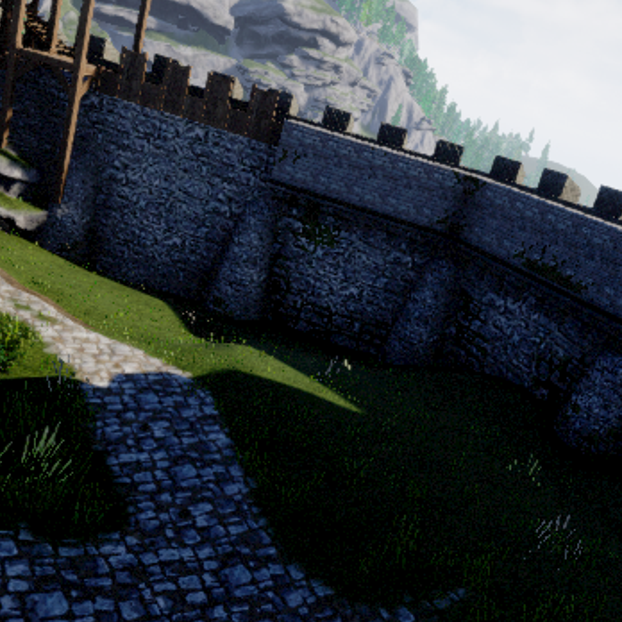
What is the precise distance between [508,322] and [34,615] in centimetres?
1709

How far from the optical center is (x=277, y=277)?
1027 inches

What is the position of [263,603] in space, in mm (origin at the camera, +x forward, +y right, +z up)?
(9897, -643, -4547)

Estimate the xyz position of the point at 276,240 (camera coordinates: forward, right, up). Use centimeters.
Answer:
(2559, -138, 331)

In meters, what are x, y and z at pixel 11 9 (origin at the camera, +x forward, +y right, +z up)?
(26.81, -13.40, 13.91)

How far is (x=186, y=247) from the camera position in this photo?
26864 millimetres

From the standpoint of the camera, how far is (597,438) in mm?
16859

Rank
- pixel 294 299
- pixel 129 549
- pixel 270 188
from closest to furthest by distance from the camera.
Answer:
pixel 129 549, pixel 270 188, pixel 294 299

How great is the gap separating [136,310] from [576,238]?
1655cm

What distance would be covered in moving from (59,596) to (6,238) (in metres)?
19.9

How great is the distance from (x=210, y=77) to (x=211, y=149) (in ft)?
9.83

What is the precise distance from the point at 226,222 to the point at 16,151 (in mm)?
9733

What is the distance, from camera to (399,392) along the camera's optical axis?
1797 centimetres

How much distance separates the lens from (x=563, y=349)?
19.0 metres

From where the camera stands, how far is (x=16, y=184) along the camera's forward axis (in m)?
26.4

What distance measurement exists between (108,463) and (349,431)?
18.8 ft

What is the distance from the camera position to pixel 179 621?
362 inches

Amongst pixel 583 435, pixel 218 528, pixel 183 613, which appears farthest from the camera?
pixel 583 435

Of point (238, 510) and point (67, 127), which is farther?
point (67, 127)

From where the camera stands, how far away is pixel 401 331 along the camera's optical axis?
2369 cm

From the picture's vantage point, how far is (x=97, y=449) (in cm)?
1262

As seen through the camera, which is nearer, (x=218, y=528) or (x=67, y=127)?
(x=218, y=528)

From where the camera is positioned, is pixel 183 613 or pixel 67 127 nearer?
pixel 183 613
